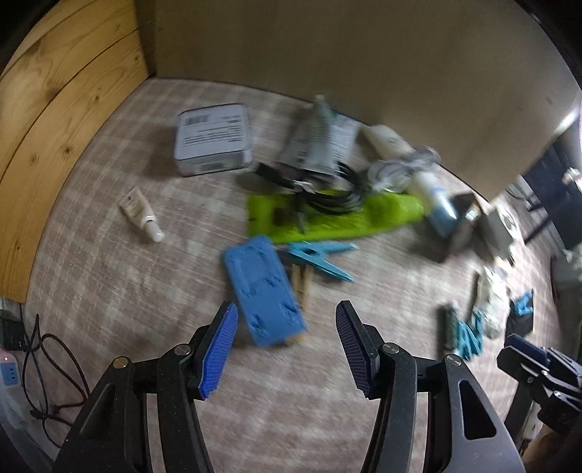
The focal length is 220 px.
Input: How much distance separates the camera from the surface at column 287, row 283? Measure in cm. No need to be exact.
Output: 17 centimeters
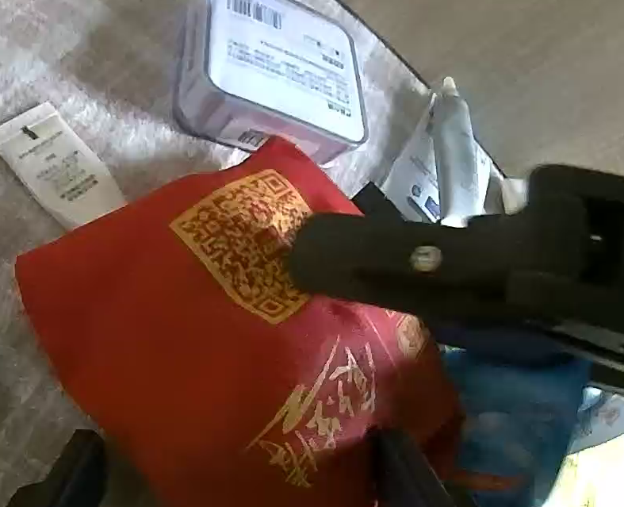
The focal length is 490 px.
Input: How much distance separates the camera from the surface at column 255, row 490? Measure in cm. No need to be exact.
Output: 10 centimeters
